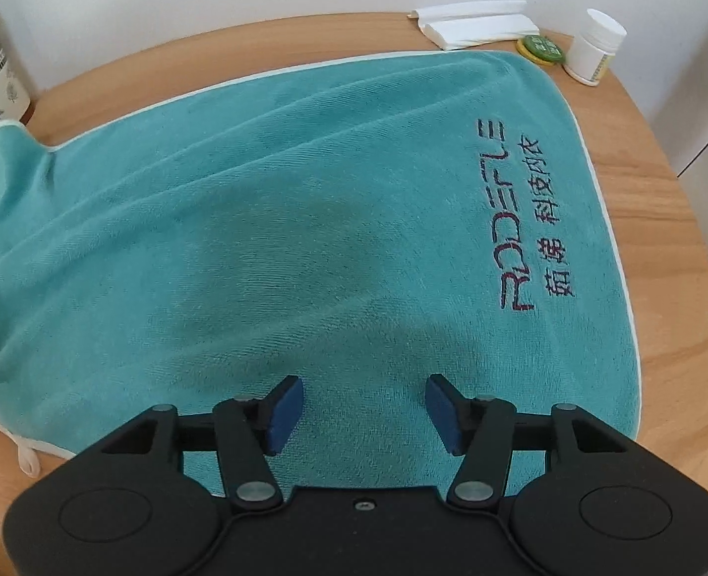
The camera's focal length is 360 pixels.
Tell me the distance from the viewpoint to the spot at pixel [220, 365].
The distance from the camera to the spot at pixel [220, 365] comes out to 0.163 m.
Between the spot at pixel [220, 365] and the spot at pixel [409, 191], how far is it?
Measured point to point, the spot at pixel [409, 191] and the spot at pixel [220, 365] are 0.133 m apart.
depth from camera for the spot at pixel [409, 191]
Seen from the camera, the spot at pixel [409, 191] lies at a depth of 0.194 m.
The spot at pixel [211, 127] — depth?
From the lens, the spot at pixel [211, 127] is about 0.215 m away.
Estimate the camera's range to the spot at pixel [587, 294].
From the viewpoint of this photo, the spot at pixel [587, 294] is 0.175 m away.
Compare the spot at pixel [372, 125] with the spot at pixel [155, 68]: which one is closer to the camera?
For the spot at pixel [372, 125] versus the spot at pixel [155, 68], closer to the camera is the spot at pixel [372, 125].
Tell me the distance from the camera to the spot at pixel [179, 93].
The spot at pixel [179, 93] sits 0.241 m from the camera.
